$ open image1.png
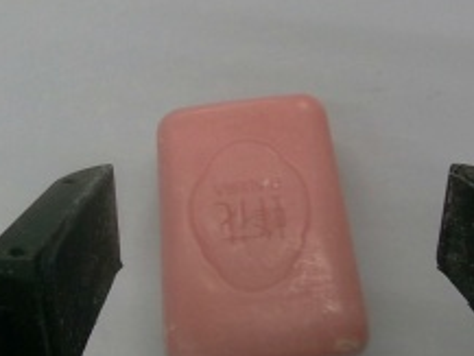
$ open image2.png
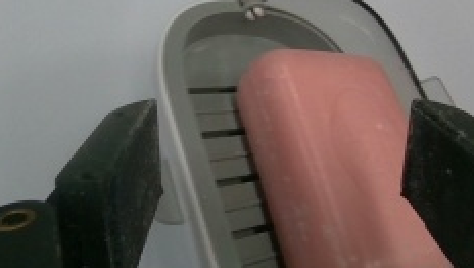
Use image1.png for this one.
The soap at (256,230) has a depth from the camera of 12.7 centimeters.
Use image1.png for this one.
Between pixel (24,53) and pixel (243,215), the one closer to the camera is pixel (243,215).
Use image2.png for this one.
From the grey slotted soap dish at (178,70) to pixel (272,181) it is 4.5 centimeters.
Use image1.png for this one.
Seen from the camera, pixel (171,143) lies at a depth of 14.0 centimeters.
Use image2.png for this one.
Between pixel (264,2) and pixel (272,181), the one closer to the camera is pixel (272,181).
